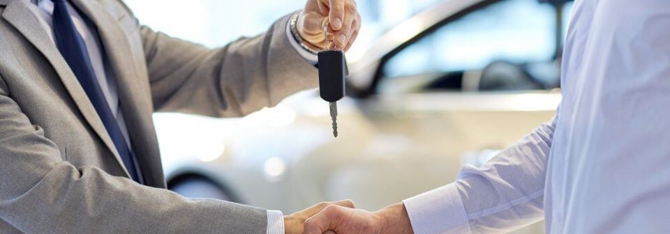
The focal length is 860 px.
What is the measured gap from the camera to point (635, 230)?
111cm

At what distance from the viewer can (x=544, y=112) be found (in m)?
3.01

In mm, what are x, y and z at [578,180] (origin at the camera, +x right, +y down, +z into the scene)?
(334, 87, 1185)

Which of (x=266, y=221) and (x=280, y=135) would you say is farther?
(x=280, y=135)

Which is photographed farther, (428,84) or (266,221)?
(428,84)

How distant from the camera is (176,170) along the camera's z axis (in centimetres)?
362

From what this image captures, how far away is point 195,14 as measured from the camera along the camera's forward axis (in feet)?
20.7

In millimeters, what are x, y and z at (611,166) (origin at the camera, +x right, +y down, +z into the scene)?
(366, 65, 1141)

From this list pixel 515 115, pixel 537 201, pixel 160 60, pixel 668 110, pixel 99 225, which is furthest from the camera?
pixel 515 115

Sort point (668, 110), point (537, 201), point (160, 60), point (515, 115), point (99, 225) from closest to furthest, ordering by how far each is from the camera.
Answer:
1. point (668, 110)
2. point (99, 225)
3. point (537, 201)
4. point (160, 60)
5. point (515, 115)

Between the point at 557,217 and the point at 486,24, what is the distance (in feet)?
6.66

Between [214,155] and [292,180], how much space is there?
428mm

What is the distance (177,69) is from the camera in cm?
201

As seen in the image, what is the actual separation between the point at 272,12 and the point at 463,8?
9.47ft

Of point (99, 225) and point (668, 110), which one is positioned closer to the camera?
point (668, 110)

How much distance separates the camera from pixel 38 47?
4.88 ft

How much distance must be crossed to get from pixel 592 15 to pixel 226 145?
2.38m

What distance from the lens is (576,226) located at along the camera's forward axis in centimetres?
118

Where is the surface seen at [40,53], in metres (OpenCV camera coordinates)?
(-0.51, -0.11, 1.50)

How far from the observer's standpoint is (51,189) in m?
1.34

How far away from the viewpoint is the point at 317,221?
1491mm

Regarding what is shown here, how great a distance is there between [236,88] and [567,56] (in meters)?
0.84

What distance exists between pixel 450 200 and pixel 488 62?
1715 mm
